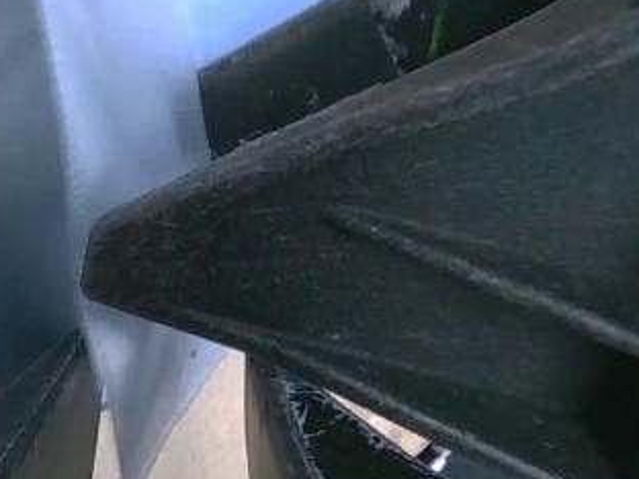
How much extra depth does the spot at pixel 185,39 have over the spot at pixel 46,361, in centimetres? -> 3.3cm.
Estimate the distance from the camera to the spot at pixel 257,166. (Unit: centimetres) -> 9.9cm.
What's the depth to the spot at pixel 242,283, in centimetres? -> 10.7cm.
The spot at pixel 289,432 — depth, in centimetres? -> 9.4cm.
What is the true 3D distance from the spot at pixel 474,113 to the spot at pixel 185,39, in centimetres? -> 7.6cm.
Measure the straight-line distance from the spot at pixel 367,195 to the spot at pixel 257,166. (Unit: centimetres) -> 1.4cm.
